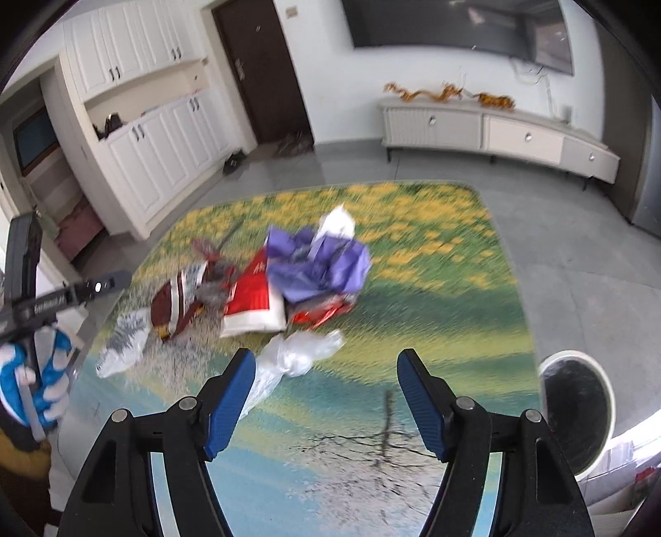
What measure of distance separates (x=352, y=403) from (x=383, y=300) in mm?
99

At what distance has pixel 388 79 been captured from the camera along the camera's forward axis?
1.224 metres

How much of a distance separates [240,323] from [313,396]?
0.297 ft

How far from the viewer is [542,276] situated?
0.695 meters

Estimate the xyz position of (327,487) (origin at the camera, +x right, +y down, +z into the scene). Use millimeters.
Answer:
(1, 138, 137)

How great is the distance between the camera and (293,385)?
0.646ft

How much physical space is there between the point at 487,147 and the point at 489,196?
414 millimetres

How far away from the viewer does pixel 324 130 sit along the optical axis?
1717 millimetres

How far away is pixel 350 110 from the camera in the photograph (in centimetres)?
151.9

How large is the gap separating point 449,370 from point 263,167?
86.06 inches

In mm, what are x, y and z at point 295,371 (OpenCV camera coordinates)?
(-24, 66, 192)

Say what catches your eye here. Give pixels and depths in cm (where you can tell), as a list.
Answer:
- dark liner [574,413]
- TV cabinet [496,128]: 102.3 cm
- clear plastic bag [293,359]
- purple paper [318,264]: 21.4 cm

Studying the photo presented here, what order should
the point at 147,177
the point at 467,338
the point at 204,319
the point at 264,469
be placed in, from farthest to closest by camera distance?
1. the point at 147,177
2. the point at 204,319
3. the point at 467,338
4. the point at 264,469

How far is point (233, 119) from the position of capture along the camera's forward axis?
7.063 feet

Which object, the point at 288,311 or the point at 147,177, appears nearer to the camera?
the point at 288,311

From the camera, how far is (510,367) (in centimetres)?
15.6

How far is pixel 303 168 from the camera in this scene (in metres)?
1.703
